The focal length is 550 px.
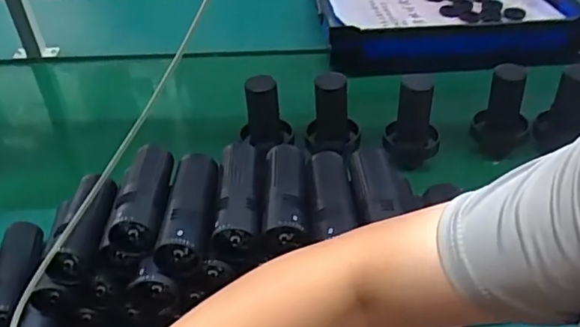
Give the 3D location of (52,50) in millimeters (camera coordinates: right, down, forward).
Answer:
(-563, -267, 1314)

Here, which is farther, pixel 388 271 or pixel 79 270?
pixel 79 270

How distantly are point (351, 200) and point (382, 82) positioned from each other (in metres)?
0.609

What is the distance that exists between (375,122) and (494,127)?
0.301m

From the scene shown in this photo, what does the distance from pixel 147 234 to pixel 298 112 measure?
1.751 feet

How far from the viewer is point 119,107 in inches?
60.13

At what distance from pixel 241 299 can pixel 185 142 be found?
729 mm

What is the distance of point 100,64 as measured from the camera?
4.425 ft

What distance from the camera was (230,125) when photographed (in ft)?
3.665

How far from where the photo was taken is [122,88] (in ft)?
4.743

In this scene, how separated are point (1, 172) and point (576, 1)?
141.2 cm

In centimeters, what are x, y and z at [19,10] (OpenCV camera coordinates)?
(-61.6, -35.0, 126.6)

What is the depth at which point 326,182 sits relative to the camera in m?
0.696

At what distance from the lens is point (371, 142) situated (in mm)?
1027

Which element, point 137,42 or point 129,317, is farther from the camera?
point 137,42

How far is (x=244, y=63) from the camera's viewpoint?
1.387 m

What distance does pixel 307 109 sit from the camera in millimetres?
1121

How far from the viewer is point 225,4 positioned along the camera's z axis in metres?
1.447

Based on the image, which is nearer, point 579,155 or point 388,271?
point 579,155

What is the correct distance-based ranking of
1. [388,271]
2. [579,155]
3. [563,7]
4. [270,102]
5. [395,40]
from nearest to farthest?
[579,155]
[388,271]
[270,102]
[395,40]
[563,7]

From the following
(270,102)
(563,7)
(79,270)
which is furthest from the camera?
(563,7)

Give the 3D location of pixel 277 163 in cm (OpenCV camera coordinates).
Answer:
(-1.6, 0.0, 73.0)

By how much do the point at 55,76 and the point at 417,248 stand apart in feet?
3.996
